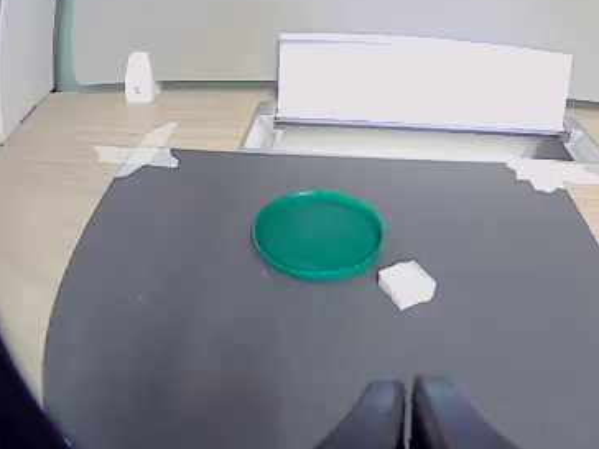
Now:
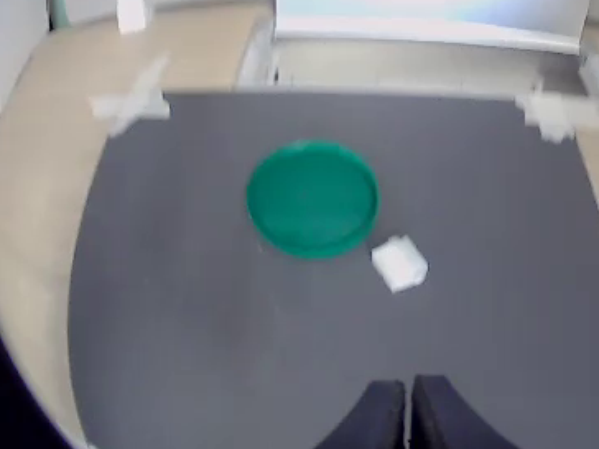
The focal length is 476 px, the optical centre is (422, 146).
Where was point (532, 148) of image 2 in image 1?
[526, 198]
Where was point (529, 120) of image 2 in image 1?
[520, 177]
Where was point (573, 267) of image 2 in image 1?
[580, 286]
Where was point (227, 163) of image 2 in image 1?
[234, 205]
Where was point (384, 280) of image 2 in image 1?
[392, 299]
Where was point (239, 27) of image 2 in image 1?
[243, 108]
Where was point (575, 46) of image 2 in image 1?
[558, 127]
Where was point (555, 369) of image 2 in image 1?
[579, 372]
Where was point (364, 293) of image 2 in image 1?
[372, 311]
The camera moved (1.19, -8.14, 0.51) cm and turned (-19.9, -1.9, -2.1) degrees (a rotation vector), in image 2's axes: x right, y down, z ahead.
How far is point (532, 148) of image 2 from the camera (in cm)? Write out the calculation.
Match in image 1: (526, 198)
Lens distortion: small
Without the rotation = (526, 198) rotated by (19.9, 1.9, 2.1) degrees = (546, 34)
Shift in y = 34 - 148 = -114 px
Pixels from centre = 34 - 146 = -112 px
Depth = (focal length · move down - pixels from centre · move ahead) / shift = (476 · (-8.14) - (-112) · 0.51) / (-114) = (-3874.64 - (-57.12)) / (-114) = -3817.52 / (-114) = 33.5 cm
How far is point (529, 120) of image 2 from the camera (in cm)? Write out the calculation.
Match in image 1: (520, 177)
Lens distortion: small
Without the rotation = (520, 177) rotated by (19.9, 1.9, 2.1) degrees = (543, 12)
Shift in y = 12 - 120 = -108 px
Pixels from centre = 12 - 146 = -134 px
Depth = (focal length · move down - pixels from centre · move ahead) / shift = (476 · (-8.14) - (-134) · 0.51) / (-108) = (-3874.64 - (-68.34)) / (-108) = -3806.3 / (-108) = 35.2 cm
